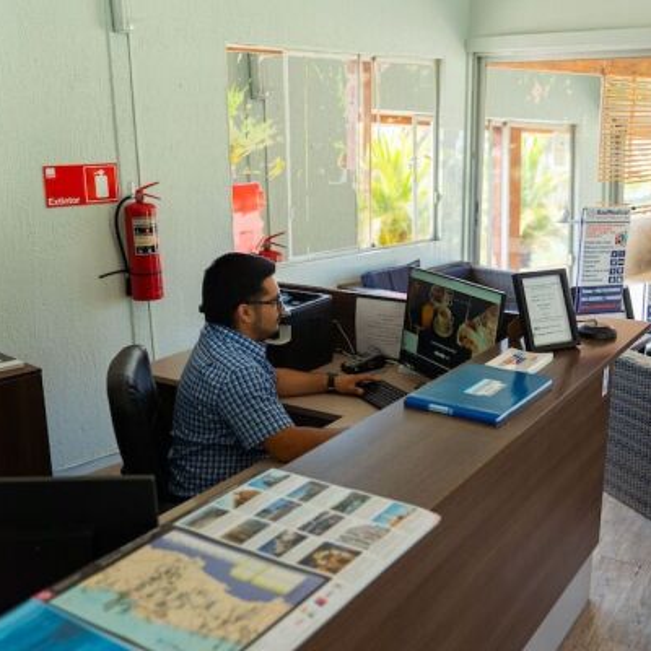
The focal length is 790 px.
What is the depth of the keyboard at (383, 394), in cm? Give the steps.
Opposite edges: (361, 394), (405, 394)
True size ≈ 15.6 cm
Size in the image = 405 - 361 = 44 px
Distance from the camera = focal length * true size / size in the image = 790 * 15.6 / 44 = 280.1 cm
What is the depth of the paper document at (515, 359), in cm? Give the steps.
Opposite edges: (485, 364), (553, 354)
True size ≈ 21.0 cm
Size in the image = sqrt((553 - 485)^2 + (364 - 354)^2) = 69 px
Distance from the camera = focal length * true size / size in the image = 790 * 21.0 / 69 = 240.4 cm
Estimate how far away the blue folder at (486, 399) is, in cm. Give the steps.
Opposite edges: (404, 403), (551, 380)
True size ≈ 39.3 cm
Size in the image = sqrt((551 - 404)^2 + (403 - 380)^2) = 149 px
Distance from the camera = focal length * true size / size in the image = 790 * 39.3 / 149 = 208.4 cm
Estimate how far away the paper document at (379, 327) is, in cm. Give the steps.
Opposite edges: (388, 299), (388, 357)
True size ≈ 23.6 cm
Size in the image = 357 - 299 = 58 px
Distance from the camera = focal length * true size / size in the image = 790 * 23.6 / 58 = 321.4 cm
